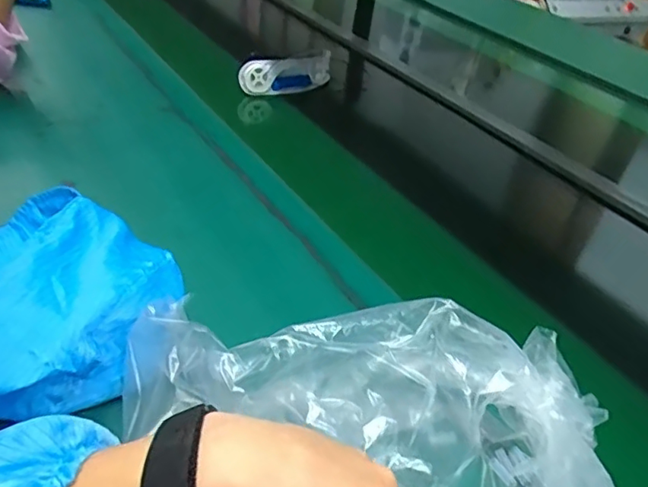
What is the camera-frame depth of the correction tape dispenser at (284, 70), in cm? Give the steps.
Edges: (237, 79), (329, 68)
True size across the view ≈ 15.0 cm
Size in pixels = √((329 − 237)² + (79 − 68)²) = 93 px
Focal length ≈ 550 px
Depth = focal length × true size / size in pixels = 550 × 15.0 / 93 = 88.7 cm
